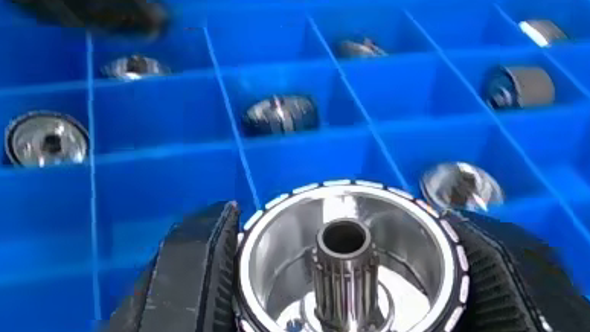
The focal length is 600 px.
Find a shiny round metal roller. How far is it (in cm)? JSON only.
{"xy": [352, 280], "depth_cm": 8.3}
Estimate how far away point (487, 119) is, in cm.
24.5
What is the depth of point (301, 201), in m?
0.10
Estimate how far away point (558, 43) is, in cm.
29.3
